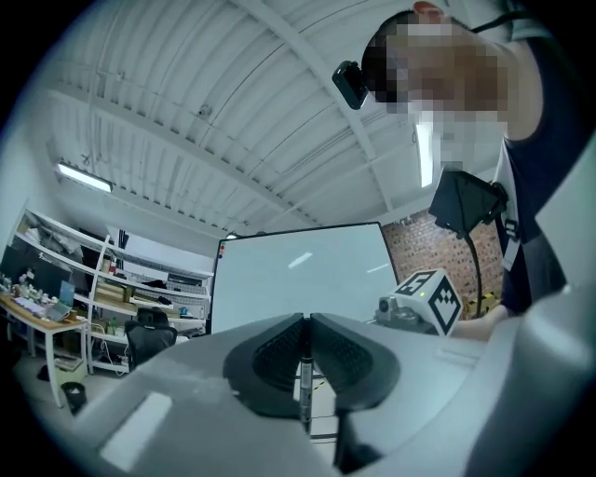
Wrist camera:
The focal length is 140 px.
Prompt: In three-dimensional space, how far apart are the spot at x=189, y=311 and the spot at x=216, y=196 (feet)? Answer in a sentence.
Response: The 3D distance between the spot at x=189, y=311 and the spot at x=216, y=196 comes to 6.2 feet.

Prompt: Is the spot at x=297, y=260 less than 1 foot from the camera? (yes/no)
Response: No.

Prompt: I want to know how far the spot at x=356, y=193 is from the camera. [feet] Answer in a sentence.
Response: The distance between the lens and the spot at x=356, y=193 is 7.2 feet.

Prompt: does the spot at x=249, y=200 sit further than 4 feet away from the lens
(yes/no)
Response: Yes.

Prompt: How much distance separates the camera from the spot at x=189, y=311 (feet)? Answer in a sentence.
Response: Looking through the camera, the spot at x=189, y=311 is about 5.8 feet away.

Prompt: Which one is closer up, the spot at x=314, y=181 or the spot at x=281, y=224? Answer in a sentence.
Response: Of the spot at x=314, y=181 and the spot at x=281, y=224, nearest the camera position is the spot at x=314, y=181.

Prompt: From this vantage point, how far off is the spot at x=216, y=196 (feet)? Answer in a sentence.
Response: The distance between the camera and the spot at x=216, y=196 comes out to 6.4 feet.

